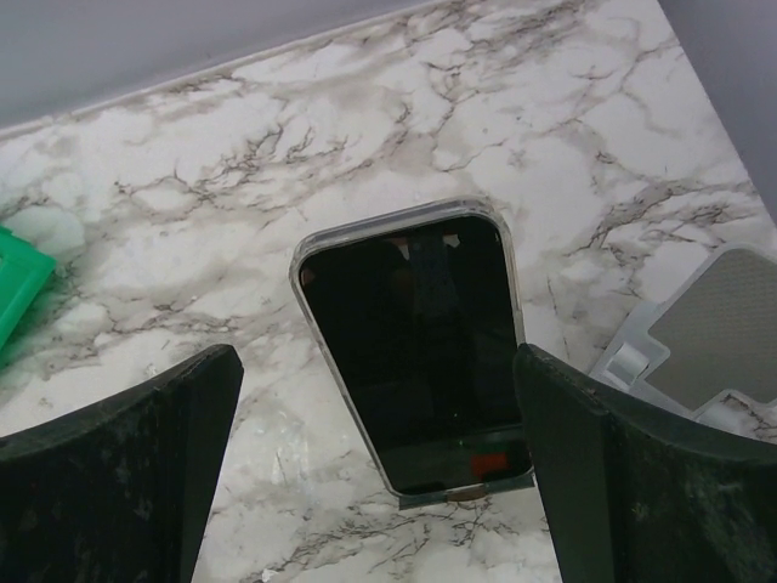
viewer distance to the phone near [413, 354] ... 0.181 metres
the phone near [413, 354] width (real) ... 0.075 metres
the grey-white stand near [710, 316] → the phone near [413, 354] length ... 0.139 metres
